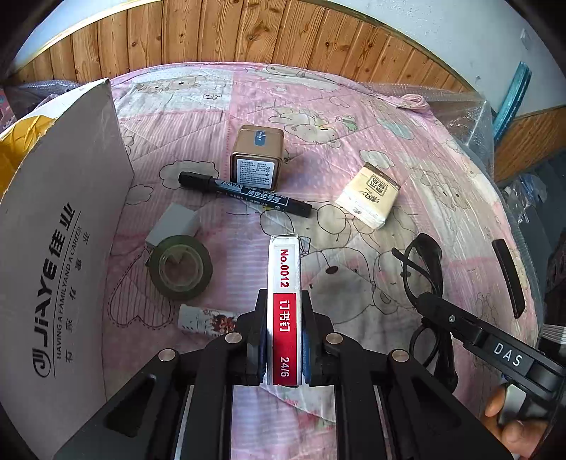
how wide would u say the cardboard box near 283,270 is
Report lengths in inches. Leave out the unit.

0.6

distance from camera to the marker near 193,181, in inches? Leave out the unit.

7.6

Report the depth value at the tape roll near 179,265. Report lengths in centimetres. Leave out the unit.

14.9

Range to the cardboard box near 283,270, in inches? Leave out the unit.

3.9

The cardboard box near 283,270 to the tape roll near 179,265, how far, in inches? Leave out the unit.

3.7

